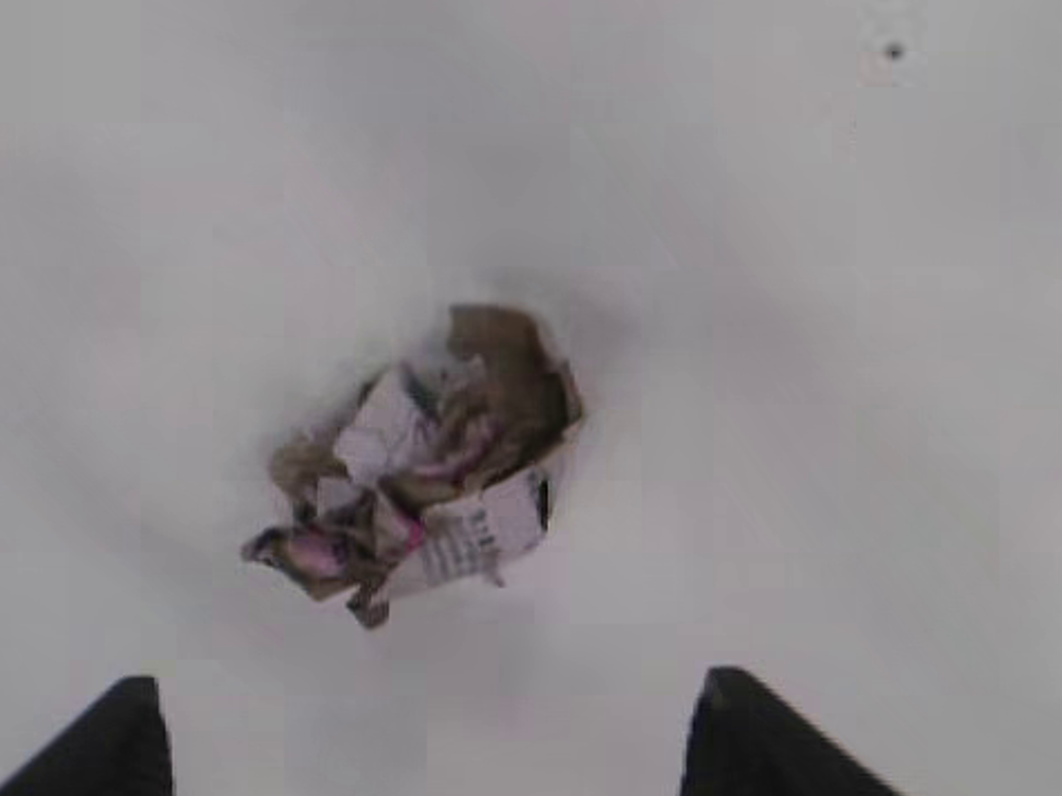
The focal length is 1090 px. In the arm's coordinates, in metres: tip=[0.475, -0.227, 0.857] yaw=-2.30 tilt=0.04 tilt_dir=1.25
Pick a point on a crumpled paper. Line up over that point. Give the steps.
Crumpled paper: pixel (423, 479)
Where the gripper would land: (426, 527)
Error right in the picture ≈ 0.000 m
Error up in the picture ≈ 0.008 m
Picture right, in the arm's axes = (cos(yaw), sin(yaw)) = (cos(-2.30), sin(-2.30)) = (-0.666, -0.746)
Picture up, in the arm's axes = (-sin(yaw), cos(yaw)) = (0.746, -0.666)
Move = error right × picture right + error up × picture up = 0.000 × (-0.666, -0.746) + 0.008 × (0.746, -0.666) = (0.006, -0.005) m
Goal = tip + move = (0.475, -0.227) + (0.006, -0.005) = (0.481, -0.232) m
Length of the move = √(0.006² + (-0.005)²) = 0.008 m
Already lined up (within 0.02 m)? 0.008 < 0.02, so yes
